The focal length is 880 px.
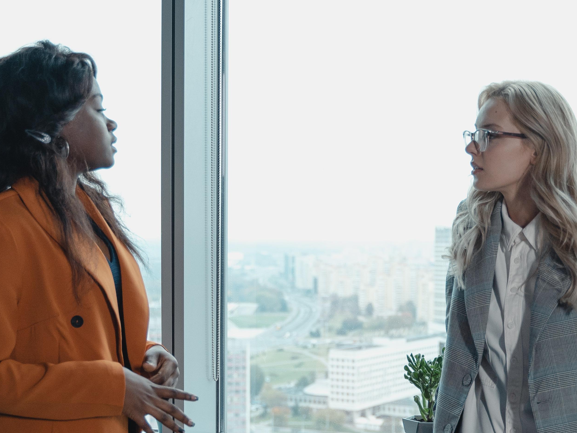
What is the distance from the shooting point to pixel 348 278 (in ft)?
8.47

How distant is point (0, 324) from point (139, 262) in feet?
1.58

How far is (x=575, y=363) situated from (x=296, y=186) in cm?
118

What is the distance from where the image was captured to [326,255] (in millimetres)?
2618

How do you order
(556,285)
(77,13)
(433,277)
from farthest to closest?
(77,13) > (433,277) > (556,285)

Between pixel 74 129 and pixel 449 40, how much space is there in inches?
42.8

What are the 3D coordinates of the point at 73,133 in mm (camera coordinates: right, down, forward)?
(-452, -172, 1943)

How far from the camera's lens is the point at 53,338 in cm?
182

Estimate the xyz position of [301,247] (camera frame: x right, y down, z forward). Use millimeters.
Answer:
(42, 95, 2656)

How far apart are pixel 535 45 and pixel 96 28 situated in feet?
4.48

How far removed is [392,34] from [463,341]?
3.44 ft

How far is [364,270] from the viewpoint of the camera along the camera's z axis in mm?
2557

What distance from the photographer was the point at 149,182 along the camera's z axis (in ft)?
9.07

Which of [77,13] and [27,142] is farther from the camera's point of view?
[77,13]

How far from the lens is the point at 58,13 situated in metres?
2.95

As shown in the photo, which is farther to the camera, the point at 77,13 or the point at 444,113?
the point at 77,13

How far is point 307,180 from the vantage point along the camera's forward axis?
2.65 m

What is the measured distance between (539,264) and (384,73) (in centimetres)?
96

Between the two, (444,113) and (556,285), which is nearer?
(556,285)

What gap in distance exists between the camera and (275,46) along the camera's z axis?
8.89 feet

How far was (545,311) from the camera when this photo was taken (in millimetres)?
1721

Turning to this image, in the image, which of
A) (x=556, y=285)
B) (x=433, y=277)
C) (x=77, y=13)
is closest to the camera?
(x=556, y=285)

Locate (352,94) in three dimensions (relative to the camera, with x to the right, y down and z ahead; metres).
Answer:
(0.19, -0.35, 2.61)
